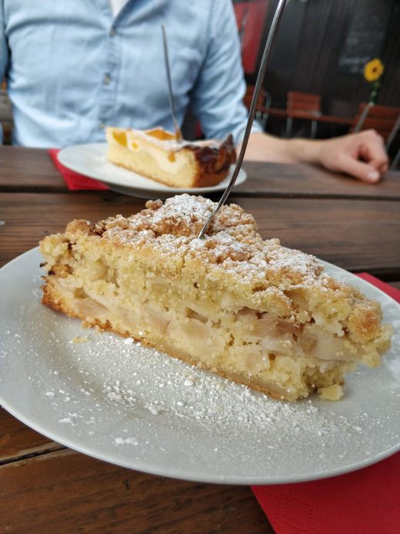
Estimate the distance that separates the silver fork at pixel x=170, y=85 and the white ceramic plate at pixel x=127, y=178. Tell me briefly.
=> 124 mm or so.
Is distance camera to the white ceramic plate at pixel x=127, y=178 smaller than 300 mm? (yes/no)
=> No.
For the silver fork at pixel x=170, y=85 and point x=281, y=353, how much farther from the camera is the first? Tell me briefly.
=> 254 mm more distance.
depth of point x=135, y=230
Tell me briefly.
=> Around 418 mm.
